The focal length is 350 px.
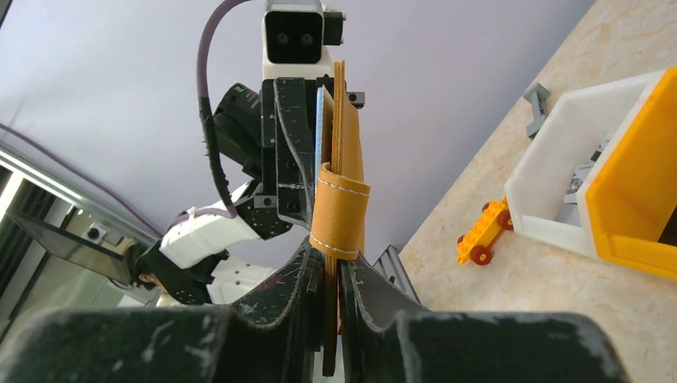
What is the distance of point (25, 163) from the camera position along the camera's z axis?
0.72m

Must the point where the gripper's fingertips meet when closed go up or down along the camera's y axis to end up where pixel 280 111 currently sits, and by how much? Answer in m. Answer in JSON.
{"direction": "up", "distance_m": 0.076}

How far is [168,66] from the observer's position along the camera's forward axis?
0.70 metres

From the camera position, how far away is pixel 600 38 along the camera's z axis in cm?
56.7

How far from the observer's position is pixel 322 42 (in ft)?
0.83

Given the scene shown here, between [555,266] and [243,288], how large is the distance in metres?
0.41

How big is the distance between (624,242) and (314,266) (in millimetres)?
314

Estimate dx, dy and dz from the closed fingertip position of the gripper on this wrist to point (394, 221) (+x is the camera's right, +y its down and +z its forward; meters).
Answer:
(0.136, 0.044, 0.664)

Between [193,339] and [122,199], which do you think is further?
[122,199]

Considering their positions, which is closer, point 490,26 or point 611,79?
point 611,79

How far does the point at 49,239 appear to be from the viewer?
688 millimetres

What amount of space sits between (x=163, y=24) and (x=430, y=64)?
0.55 m

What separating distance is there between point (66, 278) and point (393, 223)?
326.8 cm

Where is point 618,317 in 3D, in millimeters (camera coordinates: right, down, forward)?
(252, 112, 307)

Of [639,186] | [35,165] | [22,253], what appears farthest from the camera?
[22,253]

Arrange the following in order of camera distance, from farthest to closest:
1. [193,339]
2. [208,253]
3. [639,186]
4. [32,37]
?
[32,37], [208,253], [639,186], [193,339]

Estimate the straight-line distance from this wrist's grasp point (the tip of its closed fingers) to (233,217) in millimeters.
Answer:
272

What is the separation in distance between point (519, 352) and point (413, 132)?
0.76 meters

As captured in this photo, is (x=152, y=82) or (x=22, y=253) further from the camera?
(x=22, y=253)

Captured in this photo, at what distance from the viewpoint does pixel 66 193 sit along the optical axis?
0.74m

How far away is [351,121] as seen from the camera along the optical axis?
12.9 cm

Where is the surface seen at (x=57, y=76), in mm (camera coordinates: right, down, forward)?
(-572, -239, 692)

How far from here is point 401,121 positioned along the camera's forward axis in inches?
29.55

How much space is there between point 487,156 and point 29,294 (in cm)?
379.8

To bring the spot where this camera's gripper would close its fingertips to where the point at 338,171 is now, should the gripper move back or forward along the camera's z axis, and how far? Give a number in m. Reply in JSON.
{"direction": "back", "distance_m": 0.032}

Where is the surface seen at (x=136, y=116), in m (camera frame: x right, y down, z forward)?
(-0.426, -0.162, 0.720)

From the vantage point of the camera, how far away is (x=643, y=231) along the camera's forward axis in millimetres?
308
